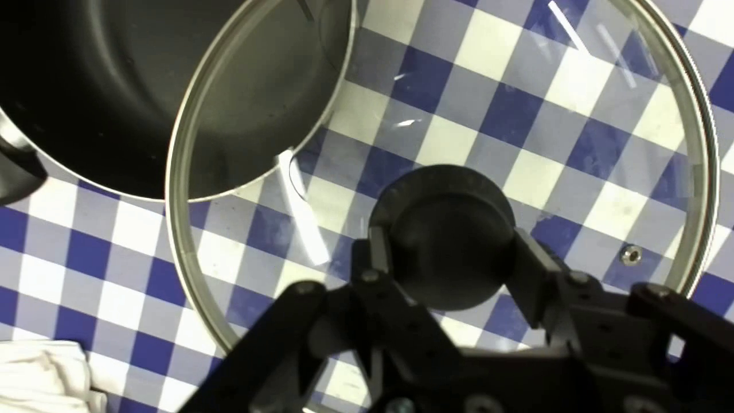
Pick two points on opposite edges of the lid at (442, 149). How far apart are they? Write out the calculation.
True span ≈ 24.5 cm
Endpoints: (167, 183), (711, 117)
Apparent span = √((711 - 167)² + (183 - 117)²) = 548 px
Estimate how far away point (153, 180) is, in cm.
32.7
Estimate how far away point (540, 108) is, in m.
0.353
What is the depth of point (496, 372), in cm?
9.0
